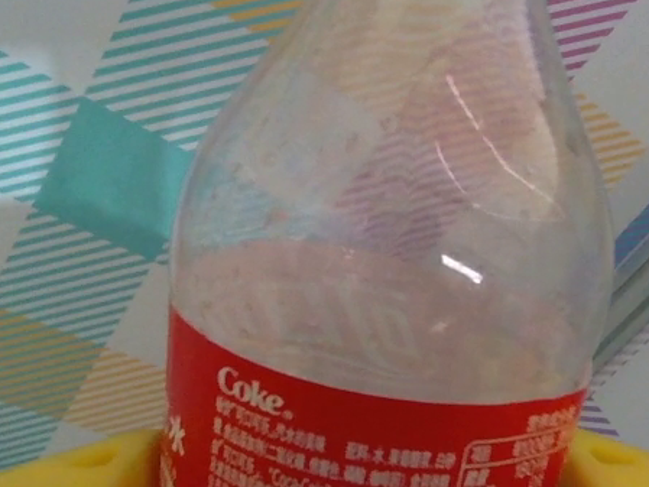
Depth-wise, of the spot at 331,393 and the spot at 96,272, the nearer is the spot at 331,393.
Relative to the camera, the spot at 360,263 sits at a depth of 2.8 inches.
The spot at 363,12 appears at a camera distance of 3.1 inches.
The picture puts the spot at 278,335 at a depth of 2.7 inches.
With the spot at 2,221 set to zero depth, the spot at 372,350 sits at -12.5 inches.
